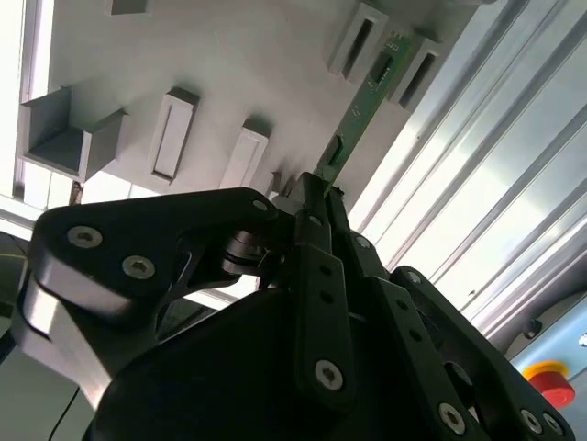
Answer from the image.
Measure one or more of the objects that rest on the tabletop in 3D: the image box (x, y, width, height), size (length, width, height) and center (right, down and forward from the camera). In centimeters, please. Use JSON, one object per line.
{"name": "gray open box", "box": [17, 87, 108, 96], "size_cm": [4.2, 3.6, 3.8], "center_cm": [-12.8, -5.1, 21.1]}

